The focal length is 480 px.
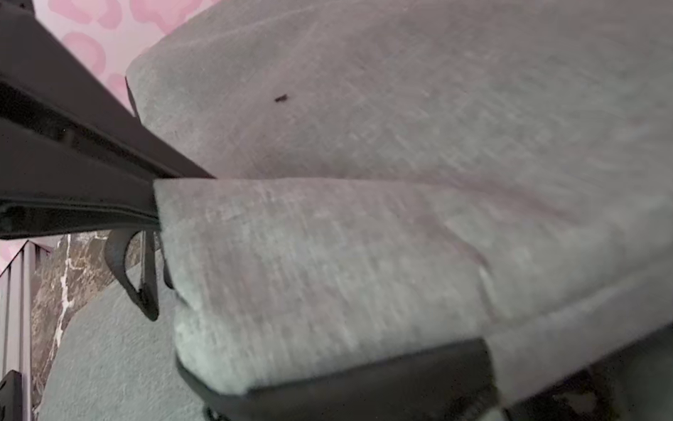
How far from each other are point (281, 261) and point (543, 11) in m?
0.118

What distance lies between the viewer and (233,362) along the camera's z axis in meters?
0.093

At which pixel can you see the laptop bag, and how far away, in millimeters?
[457, 118], 154 millimeters

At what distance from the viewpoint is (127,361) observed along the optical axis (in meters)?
0.268

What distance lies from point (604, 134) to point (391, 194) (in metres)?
0.053

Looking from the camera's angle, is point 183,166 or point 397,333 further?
point 183,166

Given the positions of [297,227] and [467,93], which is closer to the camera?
[297,227]

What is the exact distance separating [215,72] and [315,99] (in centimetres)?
9.7

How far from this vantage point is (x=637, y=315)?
0.119 m

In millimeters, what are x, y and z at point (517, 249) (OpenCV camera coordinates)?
(34, 7, 107)

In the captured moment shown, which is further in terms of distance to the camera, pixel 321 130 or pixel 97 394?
pixel 97 394

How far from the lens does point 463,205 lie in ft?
0.371

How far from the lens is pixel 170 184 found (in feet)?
0.430

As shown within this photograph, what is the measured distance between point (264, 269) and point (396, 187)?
0.036 m

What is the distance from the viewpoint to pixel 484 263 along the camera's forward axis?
10.5 centimetres

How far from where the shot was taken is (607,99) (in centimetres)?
13.8

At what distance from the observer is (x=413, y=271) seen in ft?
0.336

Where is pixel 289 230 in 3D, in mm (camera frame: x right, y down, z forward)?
(-11, 4, 110)
